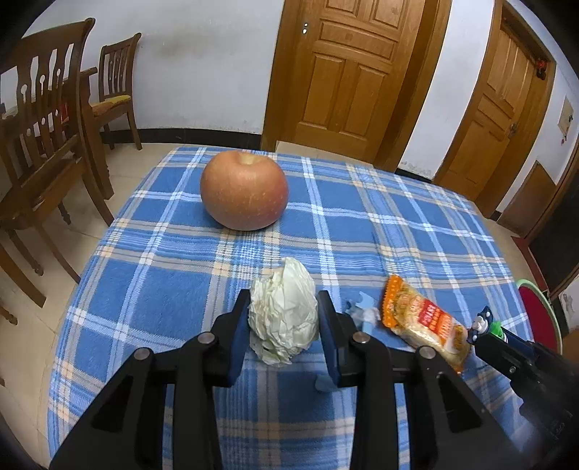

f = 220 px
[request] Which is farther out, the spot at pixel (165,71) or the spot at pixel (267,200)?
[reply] The spot at pixel (165,71)
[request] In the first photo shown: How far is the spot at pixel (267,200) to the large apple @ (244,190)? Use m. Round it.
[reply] 0.02 metres
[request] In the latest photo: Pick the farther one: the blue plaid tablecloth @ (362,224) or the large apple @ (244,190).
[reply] The blue plaid tablecloth
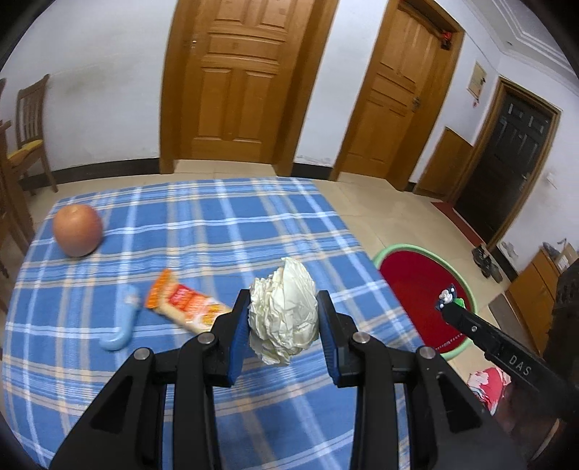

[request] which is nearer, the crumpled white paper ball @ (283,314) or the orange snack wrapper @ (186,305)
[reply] The crumpled white paper ball
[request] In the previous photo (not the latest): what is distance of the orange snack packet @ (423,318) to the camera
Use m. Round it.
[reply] 0.14 metres
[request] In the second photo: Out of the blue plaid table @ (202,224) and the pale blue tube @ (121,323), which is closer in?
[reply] The pale blue tube
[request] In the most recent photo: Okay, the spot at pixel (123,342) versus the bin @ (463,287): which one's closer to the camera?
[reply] The spot at pixel (123,342)
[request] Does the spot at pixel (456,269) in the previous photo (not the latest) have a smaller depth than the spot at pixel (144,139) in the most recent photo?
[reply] Yes
